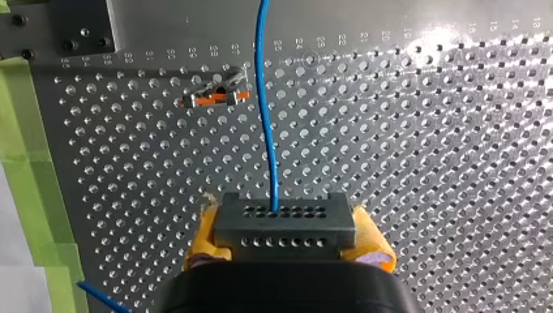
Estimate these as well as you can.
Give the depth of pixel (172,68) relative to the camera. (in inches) 14.6 in
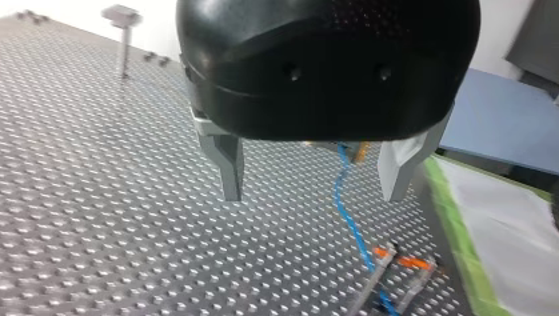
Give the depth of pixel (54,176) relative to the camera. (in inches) 16.9 in
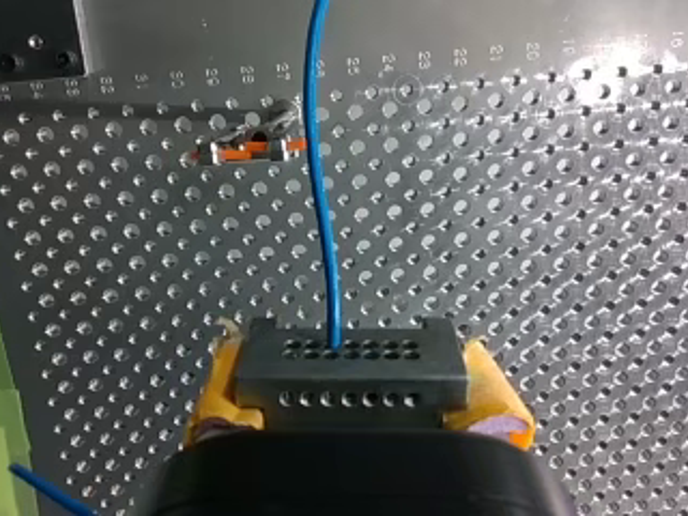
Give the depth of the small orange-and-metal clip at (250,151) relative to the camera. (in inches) 8.9 in
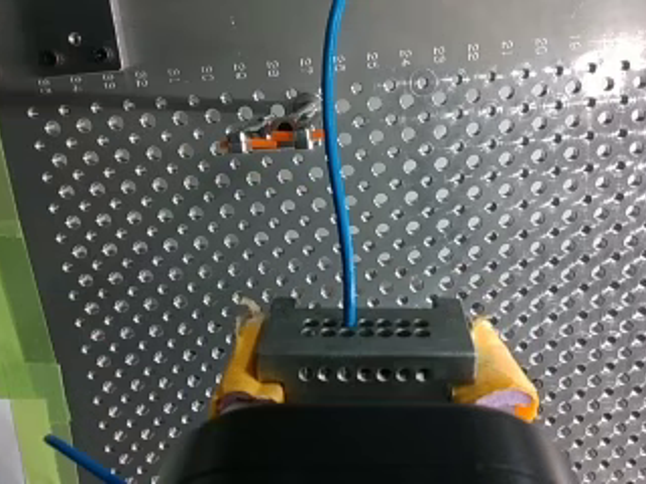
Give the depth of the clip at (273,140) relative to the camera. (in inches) 8.9 in
